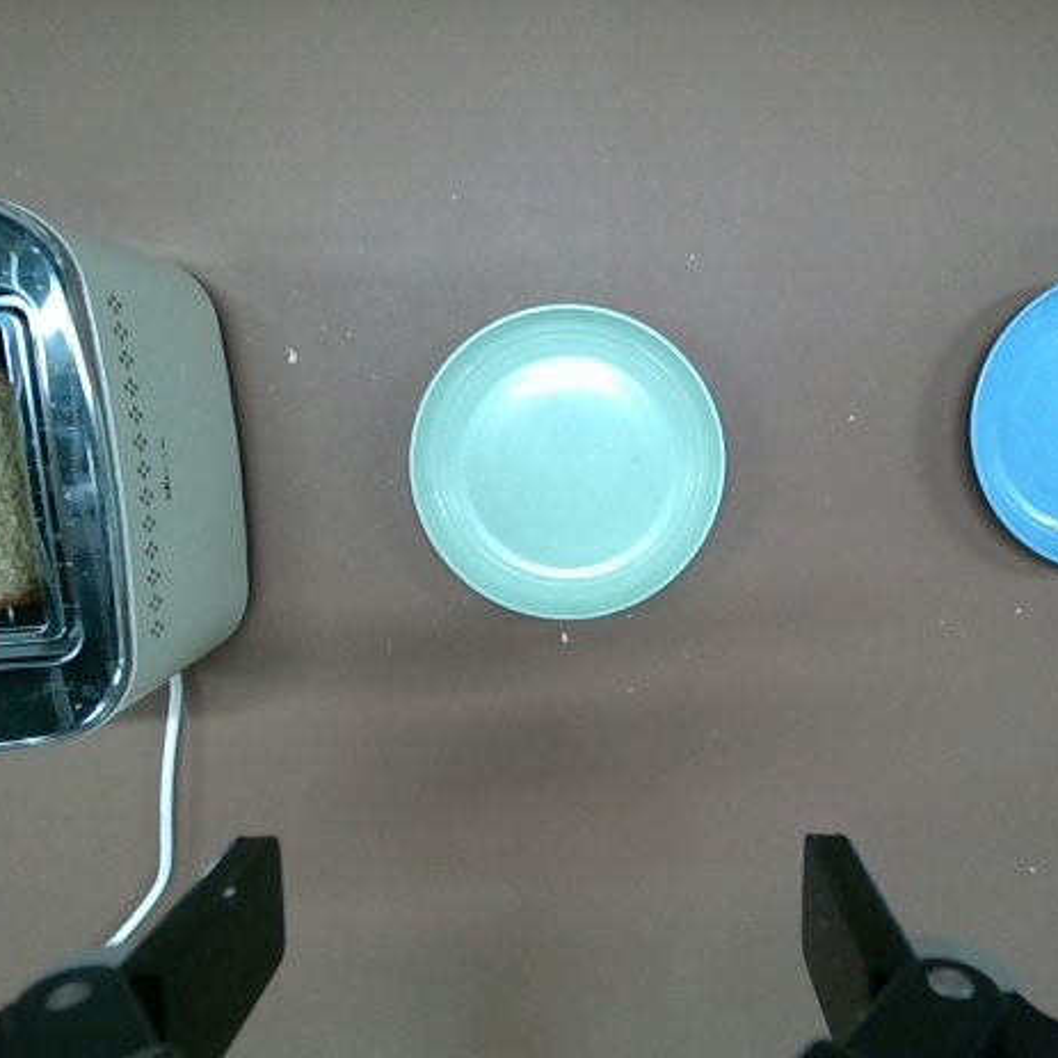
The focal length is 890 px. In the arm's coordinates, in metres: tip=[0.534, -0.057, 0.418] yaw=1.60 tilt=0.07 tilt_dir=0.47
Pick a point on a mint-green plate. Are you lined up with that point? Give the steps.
Mint-green plate: pixel (565, 435)
Where the gripper would land: (568, 519)
Offset right in the image ≈ 0.000 m
Offset up in the image ≈ 0.055 m
Image right, in the arm's axes = (cos(yaw), sin(yaw)) = (cos(1.60), sin(1.60)) = (-0.029, 1.000)
Image up, in the arm's axes = (-sin(yaw), cos(yaw)) = (-1.000, -0.029)
Move = offset right · image right + offset up · image up = 0.000 · (-0.029, 1.000) + 0.055 · (-1.000, -0.029) = (-0.055, -0.002) m
Target = tip + move = (0.534, -0.057) + (-0.055, -0.002) = (0.479, -0.059) m
Length of the move = √((-0.055)² + (-0.002)²) = 0.055 m
Lined up (within 0.02 m)? 0.055 ≥ 0.02, so no
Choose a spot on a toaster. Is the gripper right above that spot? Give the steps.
Toaster: pixel (103, 339)
Where the gripper would land: (568, 519)
Offset right in the image ≈ -0.208 m
Offset up in the image ≈ 0.113 m
Image right, in the arm's axes = (cos(yaw), sin(yaw)) = (cos(1.60), sin(1.60)) = (-0.029, 1.000)
Image up, in the arm's axes = (-sin(yaw), cos(yaw)) = (-1.000, -0.029)
Move = offset right · image right + offset up · image up = -0.208 · (-0.029, 1.000) + 0.113 · (-1.000, -0.029) = (-0.107, -0.211) m
Target = tip + move = (0.534, -0.057) + (-0.107, -0.211) = (0.427, -0.268) m
Length of the move = √((-0.107)² + (-0.211)²) = 0.237 m
Lined up (within 0.02 m)? 0.237 ≥ 0.02, so no
